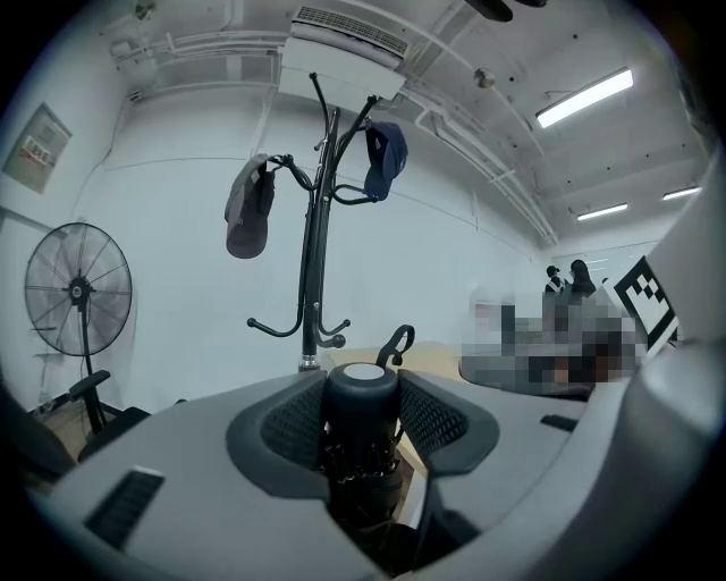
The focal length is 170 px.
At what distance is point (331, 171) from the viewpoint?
384 mm

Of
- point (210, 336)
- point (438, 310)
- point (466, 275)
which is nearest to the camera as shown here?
point (210, 336)

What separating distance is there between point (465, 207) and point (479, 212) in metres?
0.37

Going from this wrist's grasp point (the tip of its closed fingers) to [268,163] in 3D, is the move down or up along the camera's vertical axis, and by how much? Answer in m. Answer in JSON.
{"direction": "up", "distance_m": 0.424}

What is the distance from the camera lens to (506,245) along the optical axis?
8.273 feet

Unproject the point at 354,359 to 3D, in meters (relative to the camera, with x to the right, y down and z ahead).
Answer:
(-0.055, 0.470, 1.097)

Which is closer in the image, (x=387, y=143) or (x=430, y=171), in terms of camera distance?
(x=387, y=143)

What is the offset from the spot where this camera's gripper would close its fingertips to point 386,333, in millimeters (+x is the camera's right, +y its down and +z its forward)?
(194, 326, 1330)

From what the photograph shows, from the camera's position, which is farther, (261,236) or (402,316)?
(402,316)

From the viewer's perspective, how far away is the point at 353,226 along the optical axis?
1.37 meters

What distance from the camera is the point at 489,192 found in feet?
7.95

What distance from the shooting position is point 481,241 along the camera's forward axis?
2159mm

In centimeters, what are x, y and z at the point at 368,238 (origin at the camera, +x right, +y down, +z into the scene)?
(4.5, -42.8, 142.2)

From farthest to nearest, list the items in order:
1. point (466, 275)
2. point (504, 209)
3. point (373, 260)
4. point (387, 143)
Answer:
point (504, 209) → point (466, 275) → point (373, 260) → point (387, 143)

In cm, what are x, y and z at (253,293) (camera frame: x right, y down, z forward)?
(-73.9, 2.9, 104.7)

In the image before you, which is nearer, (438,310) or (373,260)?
(373,260)

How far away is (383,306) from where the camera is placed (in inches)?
56.85

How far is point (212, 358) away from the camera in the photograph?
90.5cm

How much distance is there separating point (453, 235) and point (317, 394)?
2234 mm

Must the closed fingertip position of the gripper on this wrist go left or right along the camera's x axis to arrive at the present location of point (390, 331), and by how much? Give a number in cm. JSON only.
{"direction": "right", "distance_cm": 23.7}

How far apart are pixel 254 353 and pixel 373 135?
4.433ft

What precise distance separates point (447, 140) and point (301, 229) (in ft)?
6.09

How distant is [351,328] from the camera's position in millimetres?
1316

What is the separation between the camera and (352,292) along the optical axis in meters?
1.34

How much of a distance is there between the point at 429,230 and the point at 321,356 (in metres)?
1.61

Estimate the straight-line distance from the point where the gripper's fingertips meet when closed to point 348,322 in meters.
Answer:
0.38

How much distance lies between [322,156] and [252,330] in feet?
3.65
